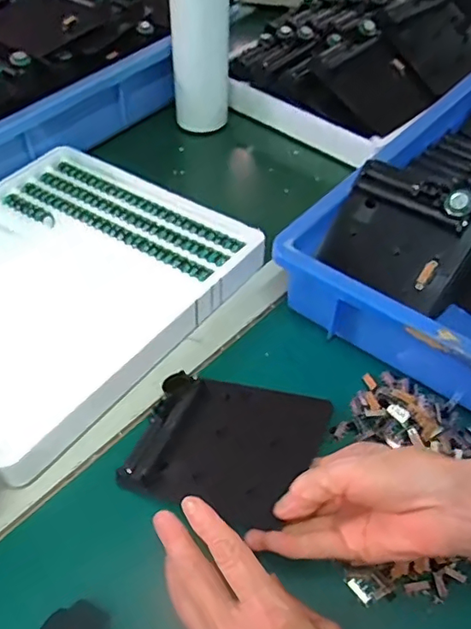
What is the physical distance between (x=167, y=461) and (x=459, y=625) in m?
0.216

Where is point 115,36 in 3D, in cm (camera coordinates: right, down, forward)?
(-13.9, -30.6, 68.2)

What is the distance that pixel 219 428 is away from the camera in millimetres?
389

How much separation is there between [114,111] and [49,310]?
0.311m

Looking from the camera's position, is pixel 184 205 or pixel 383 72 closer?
pixel 184 205

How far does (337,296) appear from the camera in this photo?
1.411 feet

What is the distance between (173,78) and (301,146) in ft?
0.576

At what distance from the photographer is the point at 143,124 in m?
0.747

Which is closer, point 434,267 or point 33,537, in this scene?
point 33,537

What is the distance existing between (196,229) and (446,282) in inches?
9.42

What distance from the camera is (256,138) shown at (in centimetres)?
76.2

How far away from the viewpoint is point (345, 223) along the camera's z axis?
48.5 centimetres

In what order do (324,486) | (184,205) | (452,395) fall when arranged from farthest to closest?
(184,205), (452,395), (324,486)

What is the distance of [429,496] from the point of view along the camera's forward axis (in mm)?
263

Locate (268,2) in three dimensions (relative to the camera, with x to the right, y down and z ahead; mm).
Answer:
(50, -489, 995)

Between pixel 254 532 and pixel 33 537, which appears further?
pixel 33 537

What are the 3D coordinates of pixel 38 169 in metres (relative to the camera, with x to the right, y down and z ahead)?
(-0.221, -0.154, 0.630)

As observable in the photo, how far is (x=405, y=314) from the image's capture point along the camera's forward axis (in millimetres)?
402

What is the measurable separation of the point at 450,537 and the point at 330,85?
0.573 m

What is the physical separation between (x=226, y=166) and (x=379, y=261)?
0.384 m

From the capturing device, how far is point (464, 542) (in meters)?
0.256

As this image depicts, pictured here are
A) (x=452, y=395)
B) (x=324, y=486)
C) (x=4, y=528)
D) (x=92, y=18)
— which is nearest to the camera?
(x=324, y=486)

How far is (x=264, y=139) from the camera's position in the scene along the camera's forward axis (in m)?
0.756
